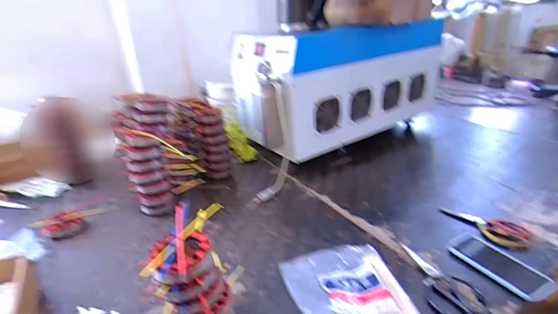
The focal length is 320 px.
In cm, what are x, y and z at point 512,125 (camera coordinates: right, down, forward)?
(121.7, -16.3, 166.8)

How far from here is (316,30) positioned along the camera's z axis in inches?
38.90

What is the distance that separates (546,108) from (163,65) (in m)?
1.74

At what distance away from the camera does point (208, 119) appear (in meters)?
0.95

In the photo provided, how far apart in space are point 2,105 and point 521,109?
8.661 feet

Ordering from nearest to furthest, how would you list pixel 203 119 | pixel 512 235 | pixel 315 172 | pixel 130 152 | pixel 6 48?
pixel 512 235 < pixel 130 152 < pixel 203 119 < pixel 315 172 < pixel 6 48

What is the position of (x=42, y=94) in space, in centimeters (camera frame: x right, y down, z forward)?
(-132.8, -35.1, 179.1)

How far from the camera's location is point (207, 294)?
46.0cm

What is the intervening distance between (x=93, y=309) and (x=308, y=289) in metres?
0.39

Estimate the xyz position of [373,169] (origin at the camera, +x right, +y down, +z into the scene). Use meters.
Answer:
(0.316, 0.041, 1.066)

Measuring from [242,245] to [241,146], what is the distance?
0.48 meters

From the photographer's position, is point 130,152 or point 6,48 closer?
point 130,152

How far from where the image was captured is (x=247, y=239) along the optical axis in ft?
2.48

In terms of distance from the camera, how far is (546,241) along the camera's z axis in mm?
680

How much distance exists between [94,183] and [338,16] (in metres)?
1.01

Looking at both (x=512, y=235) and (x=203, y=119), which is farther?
(x=203, y=119)

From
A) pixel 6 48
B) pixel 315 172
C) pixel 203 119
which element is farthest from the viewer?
pixel 6 48

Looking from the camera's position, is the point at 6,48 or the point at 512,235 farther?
the point at 6,48

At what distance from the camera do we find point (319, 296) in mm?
550

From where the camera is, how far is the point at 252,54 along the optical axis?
106.6 cm

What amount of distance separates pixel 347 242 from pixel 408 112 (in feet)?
2.66

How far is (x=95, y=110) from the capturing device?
1948 millimetres

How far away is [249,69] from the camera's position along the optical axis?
3.597 ft
